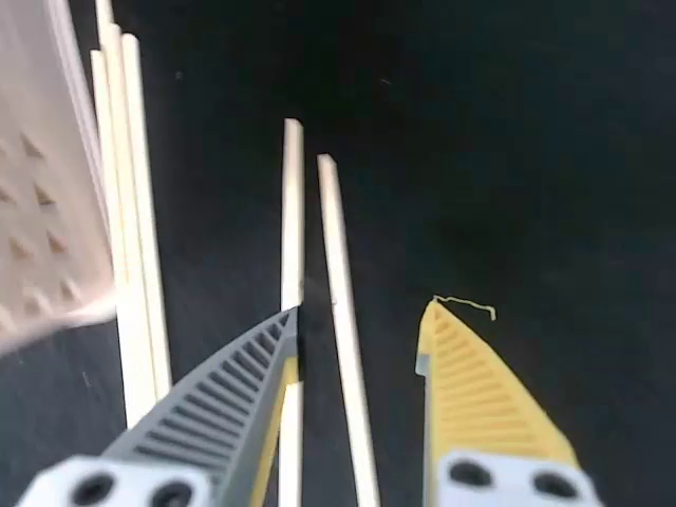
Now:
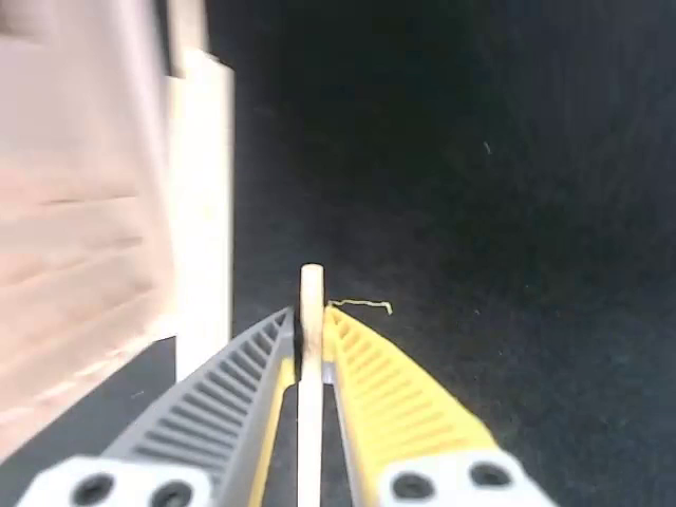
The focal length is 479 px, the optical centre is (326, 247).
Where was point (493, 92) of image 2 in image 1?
[379, 29]
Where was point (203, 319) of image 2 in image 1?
[142, 289]
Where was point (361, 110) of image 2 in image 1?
[261, 65]
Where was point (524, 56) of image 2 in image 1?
out of view
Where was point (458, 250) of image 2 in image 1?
[372, 189]
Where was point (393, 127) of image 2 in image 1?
[292, 77]
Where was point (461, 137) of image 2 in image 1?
[356, 78]
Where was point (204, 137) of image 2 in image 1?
[122, 112]
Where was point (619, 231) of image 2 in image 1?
[522, 148]
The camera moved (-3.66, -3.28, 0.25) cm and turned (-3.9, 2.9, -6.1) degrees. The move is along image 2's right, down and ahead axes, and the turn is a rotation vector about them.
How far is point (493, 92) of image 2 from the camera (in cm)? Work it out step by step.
Match in image 1: (379, 29)
Lens distortion: small
With the camera's turn undone = (379, 29) rotated by (3.9, -2.9, 6.1) degrees = (381, -4)
Shift in x = 381 − 493 = -112 px
Pixels from centre = 381 − 326 = 55 px
Depth = (focal length × move right − pixels from centre × move ahead) / shift = (479 × (-3.66) − 55 × 0.25) / (-112) = (-1753.14 − 13.75) / (-112) = -1766.89 / (-112) = 15.8 cm
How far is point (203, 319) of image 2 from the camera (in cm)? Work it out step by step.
Match in image 1: (142, 289)
Lens distortion: small
With the camera's turn undone = (142, 289) rotated by (3.9, -2.9, 6.1) degrees = (112, 235)
Shift in x = 112 − 203 = -91 px
Pixels from centre = 112 − 326 = -214 px
Depth = (focal length × move right − pixels from centre × move ahead) / shift = (479 × (-3.66) − (-214) × 0.25) / (-91) = (-1753.14 − (-53.5)) / (-91) = -1699.64 / (-91) = 18.7 cm
